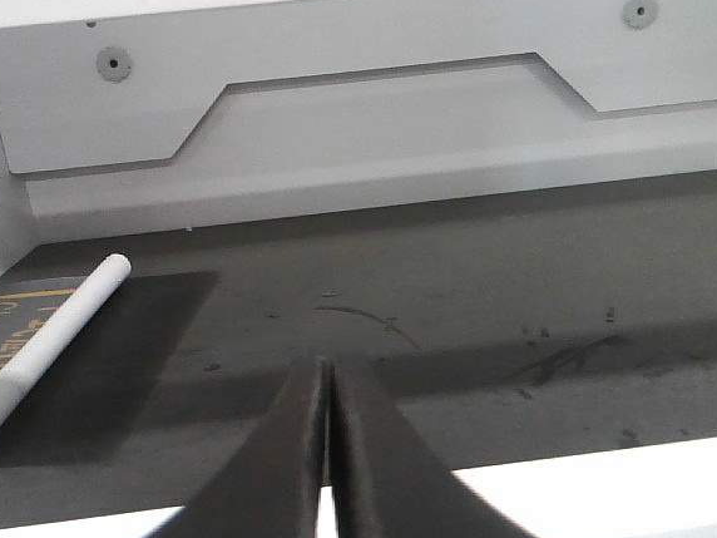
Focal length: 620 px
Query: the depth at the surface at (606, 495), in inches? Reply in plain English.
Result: The surface at (606, 495) sits about 14.6 in away.
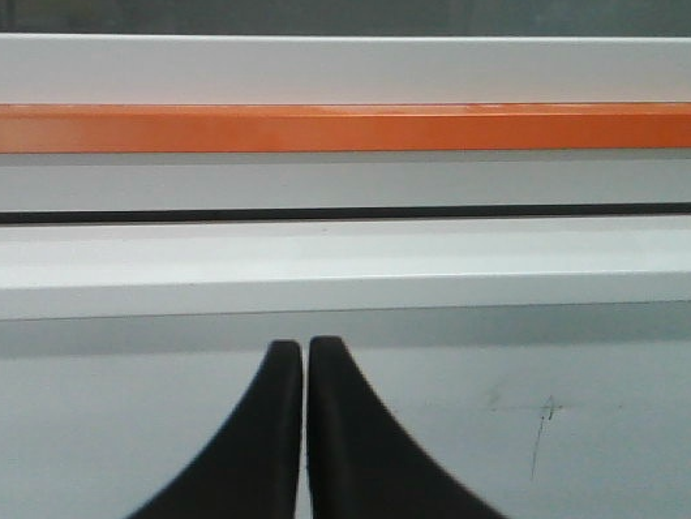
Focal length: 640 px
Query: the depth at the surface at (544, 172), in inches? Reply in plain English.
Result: The surface at (544, 172) sits about 15.1 in away.
